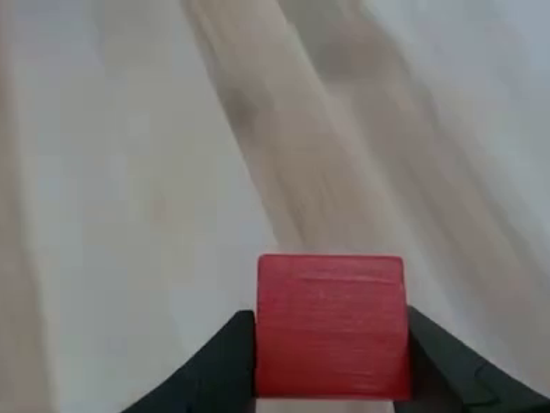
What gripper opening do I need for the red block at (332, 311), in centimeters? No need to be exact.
3 cm
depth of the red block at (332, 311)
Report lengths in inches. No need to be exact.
4 in
